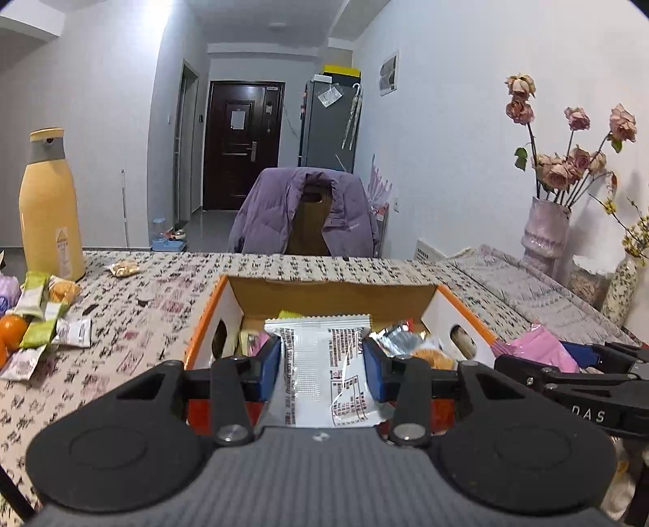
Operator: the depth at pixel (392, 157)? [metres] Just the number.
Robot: 2.04
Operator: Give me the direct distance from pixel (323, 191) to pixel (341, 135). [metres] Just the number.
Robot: 1.96
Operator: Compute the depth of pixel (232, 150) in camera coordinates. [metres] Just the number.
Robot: 4.25
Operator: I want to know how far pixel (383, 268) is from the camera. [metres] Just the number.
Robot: 0.70
